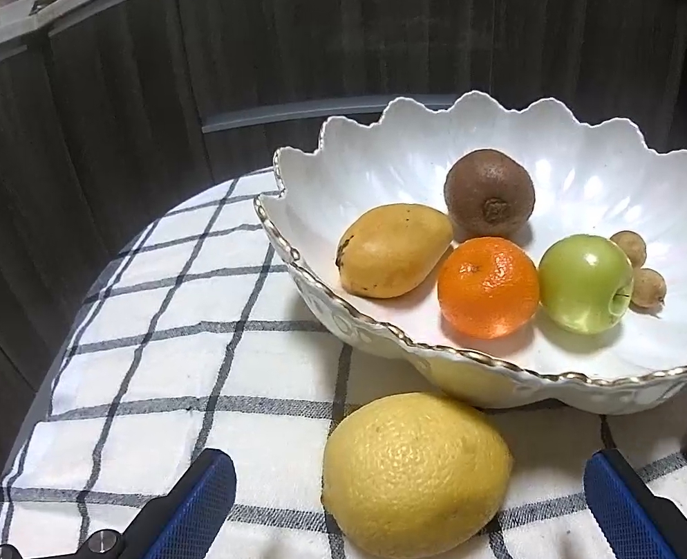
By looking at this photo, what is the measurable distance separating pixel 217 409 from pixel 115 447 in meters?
0.058

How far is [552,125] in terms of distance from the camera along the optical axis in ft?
0.968

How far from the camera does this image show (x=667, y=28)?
560 mm

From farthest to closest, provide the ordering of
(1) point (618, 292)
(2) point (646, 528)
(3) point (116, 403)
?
(3) point (116, 403)
(1) point (618, 292)
(2) point (646, 528)

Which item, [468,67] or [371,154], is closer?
[371,154]

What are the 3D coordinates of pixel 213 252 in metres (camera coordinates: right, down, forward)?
(-0.093, -0.020, 0.296)

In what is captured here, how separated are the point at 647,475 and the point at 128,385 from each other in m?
0.258

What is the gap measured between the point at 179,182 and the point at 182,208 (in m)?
0.622

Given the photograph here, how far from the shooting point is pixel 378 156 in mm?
297

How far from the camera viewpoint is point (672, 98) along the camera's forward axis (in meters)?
0.628

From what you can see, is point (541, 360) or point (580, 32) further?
point (580, 32)

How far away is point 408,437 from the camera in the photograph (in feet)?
0.363

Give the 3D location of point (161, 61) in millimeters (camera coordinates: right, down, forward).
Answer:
(-388, -454, 739)

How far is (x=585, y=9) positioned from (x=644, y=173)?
0.604 m

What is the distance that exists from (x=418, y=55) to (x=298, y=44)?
22.5cm

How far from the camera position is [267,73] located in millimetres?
761

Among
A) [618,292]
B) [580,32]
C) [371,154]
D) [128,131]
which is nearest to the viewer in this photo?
[618,292]

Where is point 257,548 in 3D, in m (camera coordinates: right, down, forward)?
(-0.036, 0.098, 0.134)

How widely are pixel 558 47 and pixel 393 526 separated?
0.850 meters

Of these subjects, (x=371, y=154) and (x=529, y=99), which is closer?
(x=371, y=154)

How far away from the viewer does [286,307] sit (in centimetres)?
24.0

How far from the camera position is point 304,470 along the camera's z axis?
6.26 inches

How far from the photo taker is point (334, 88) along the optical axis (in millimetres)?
774
